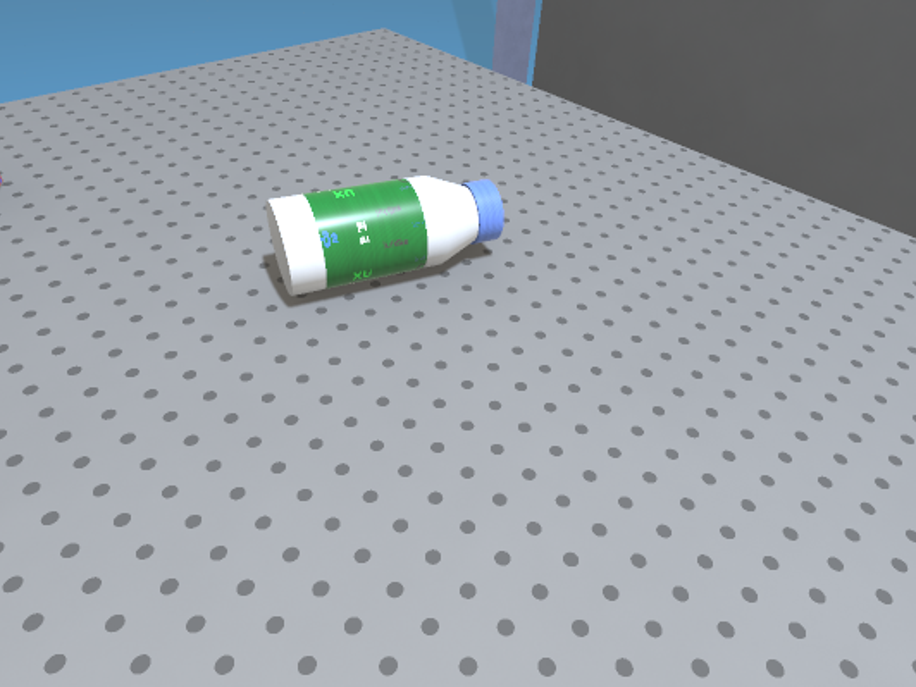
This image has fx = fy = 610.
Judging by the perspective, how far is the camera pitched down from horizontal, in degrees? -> 41 deg
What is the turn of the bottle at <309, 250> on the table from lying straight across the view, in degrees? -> 24 deg
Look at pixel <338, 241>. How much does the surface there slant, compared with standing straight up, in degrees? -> 28 deg
